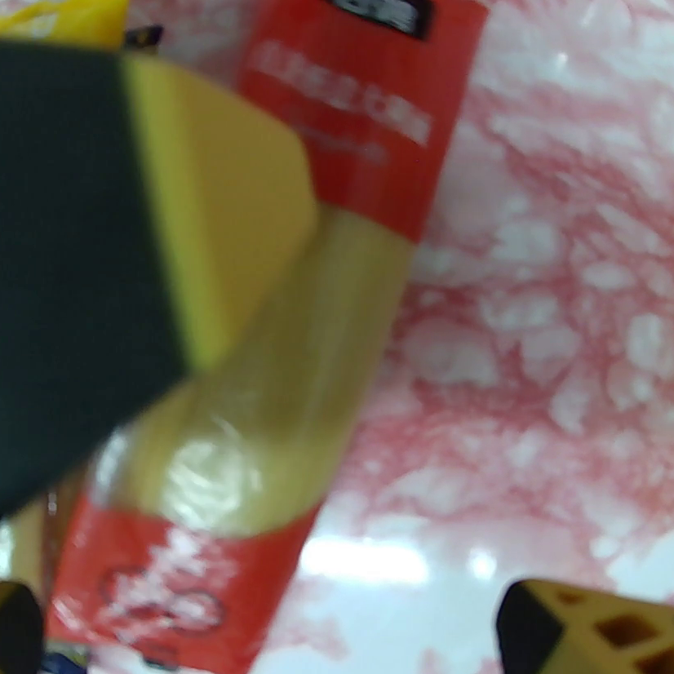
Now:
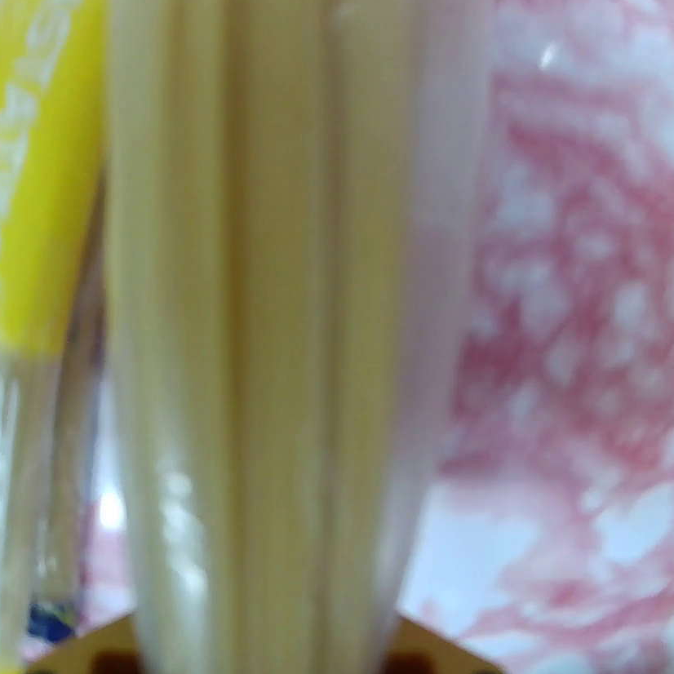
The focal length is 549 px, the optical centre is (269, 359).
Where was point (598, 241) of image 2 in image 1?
[607, 275]
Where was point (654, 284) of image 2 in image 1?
[671, 315]
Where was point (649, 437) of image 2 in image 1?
[669, 478]
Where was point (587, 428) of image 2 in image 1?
[599, 475]
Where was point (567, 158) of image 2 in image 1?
[570, 184]
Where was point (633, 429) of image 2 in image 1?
[651, 471]
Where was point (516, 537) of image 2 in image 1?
hidden
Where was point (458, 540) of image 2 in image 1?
[460, 592]
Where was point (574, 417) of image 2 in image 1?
[584, 464]
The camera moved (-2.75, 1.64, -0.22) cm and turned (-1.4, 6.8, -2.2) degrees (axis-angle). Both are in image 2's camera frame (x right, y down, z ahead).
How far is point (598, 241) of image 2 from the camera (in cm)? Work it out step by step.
Match in image 1: (607, 275)
Lens distortion: too large to triangulate
Depth: about 18.8 cm
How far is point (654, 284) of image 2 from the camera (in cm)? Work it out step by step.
Match in image 1: (671, 315)
Lens distortion: too large to triangulate
Depth: about 18.7 cm
